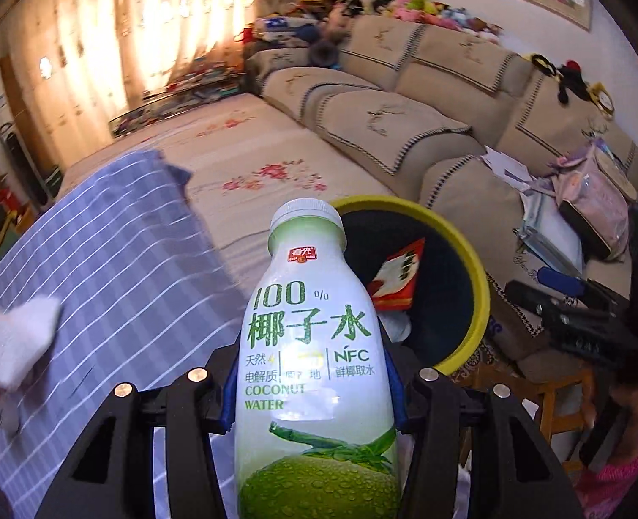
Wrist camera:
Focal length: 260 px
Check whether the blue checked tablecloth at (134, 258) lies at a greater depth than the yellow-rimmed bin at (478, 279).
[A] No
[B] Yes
[A]

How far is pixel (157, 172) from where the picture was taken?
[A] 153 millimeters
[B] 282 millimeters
[B]

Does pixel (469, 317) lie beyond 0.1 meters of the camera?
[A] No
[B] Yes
[B]

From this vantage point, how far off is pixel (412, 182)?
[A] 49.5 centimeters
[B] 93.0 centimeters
[B]

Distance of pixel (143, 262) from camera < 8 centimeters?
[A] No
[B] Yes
[A]

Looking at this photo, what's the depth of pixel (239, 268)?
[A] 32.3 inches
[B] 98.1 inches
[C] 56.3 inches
[A]

